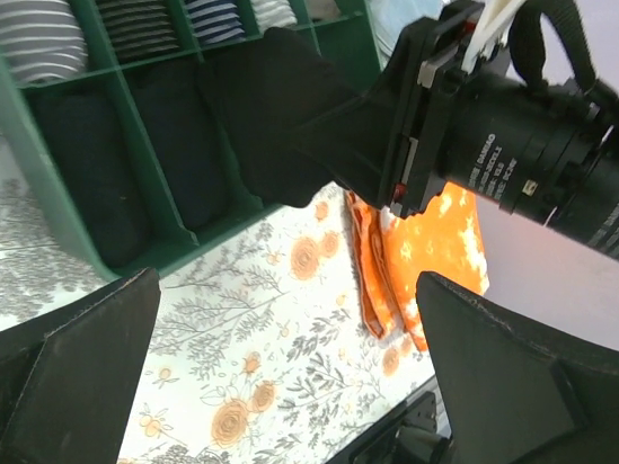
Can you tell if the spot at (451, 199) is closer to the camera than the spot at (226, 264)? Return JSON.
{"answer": false}

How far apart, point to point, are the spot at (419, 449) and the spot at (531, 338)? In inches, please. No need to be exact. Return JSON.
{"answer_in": 21}

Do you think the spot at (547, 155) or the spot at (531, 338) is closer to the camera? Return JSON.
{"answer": "spot at (531, 338)"}

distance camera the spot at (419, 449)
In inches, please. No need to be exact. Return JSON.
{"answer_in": 22}

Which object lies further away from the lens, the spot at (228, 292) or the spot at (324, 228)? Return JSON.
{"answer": "spot at (324, 228)"}

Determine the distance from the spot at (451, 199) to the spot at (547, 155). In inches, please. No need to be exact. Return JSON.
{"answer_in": 17}

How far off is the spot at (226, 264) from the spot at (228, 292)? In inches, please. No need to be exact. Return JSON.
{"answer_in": 1}

